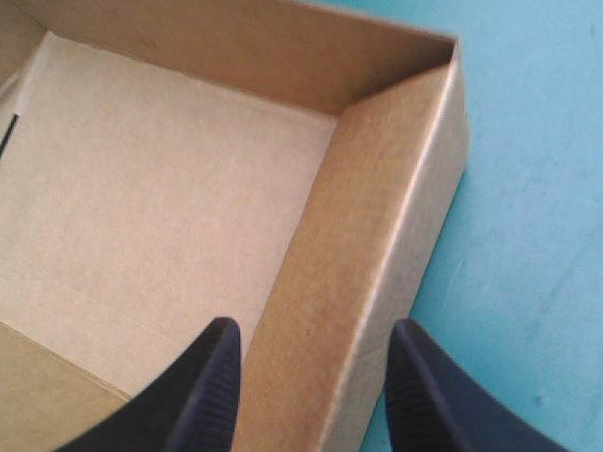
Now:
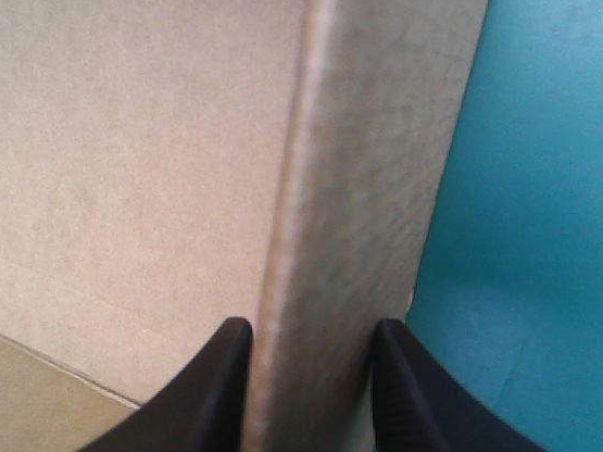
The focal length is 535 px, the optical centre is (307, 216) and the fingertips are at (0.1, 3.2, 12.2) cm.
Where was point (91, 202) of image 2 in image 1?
[178, 260]
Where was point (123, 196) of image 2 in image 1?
[205, 257]
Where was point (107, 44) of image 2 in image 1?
[223, 160]
